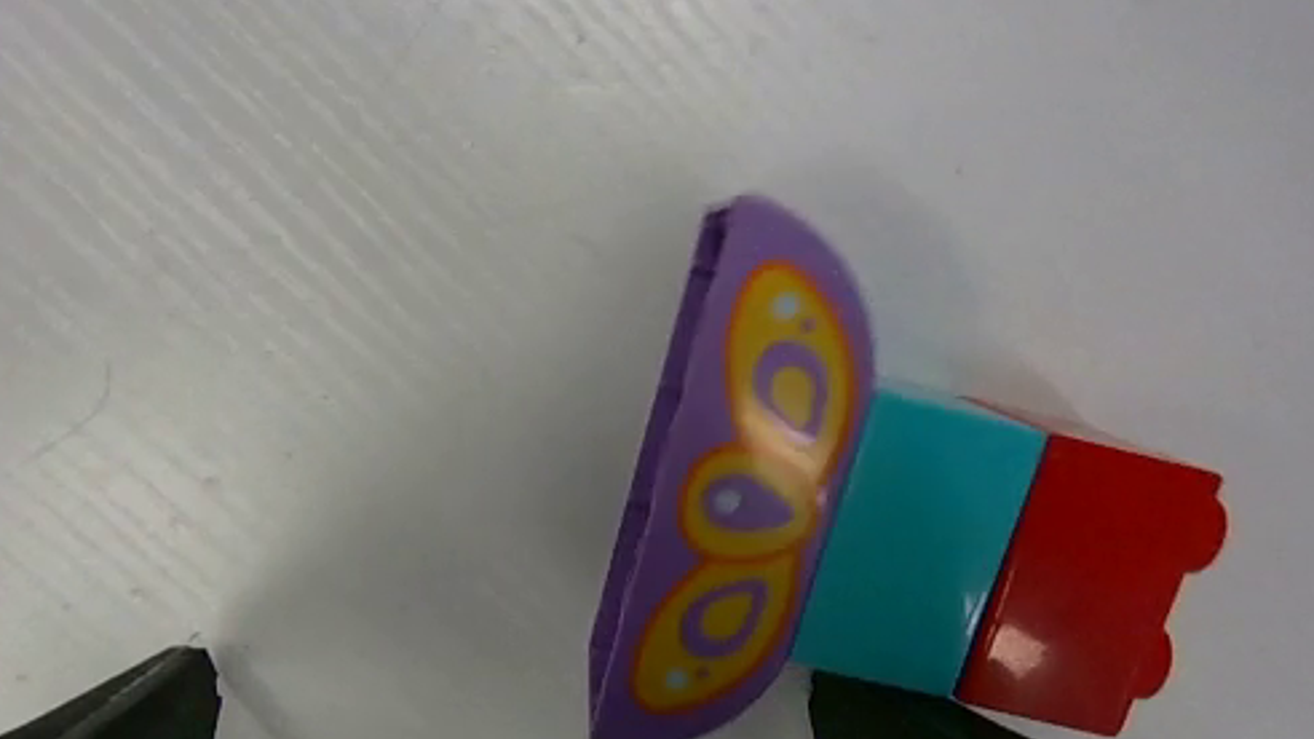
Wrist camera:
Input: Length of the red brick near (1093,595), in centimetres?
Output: 3.1 cm.
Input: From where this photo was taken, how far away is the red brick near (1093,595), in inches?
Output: Maybe 4.5 in.
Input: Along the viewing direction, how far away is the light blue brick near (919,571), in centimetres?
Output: Looks like 11.4 cm.
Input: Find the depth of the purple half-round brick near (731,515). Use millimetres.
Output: Depth: 111 mm.
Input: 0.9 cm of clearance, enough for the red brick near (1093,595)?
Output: No
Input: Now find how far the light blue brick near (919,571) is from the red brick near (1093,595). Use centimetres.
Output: 1.9 cm
